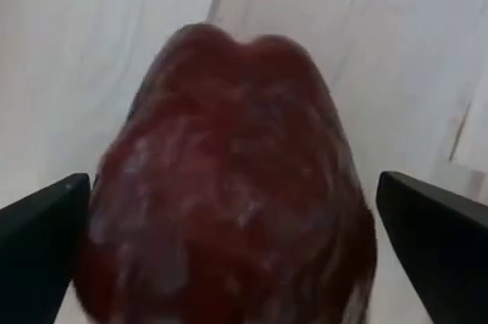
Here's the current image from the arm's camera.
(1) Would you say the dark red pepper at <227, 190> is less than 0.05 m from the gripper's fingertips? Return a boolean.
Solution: True
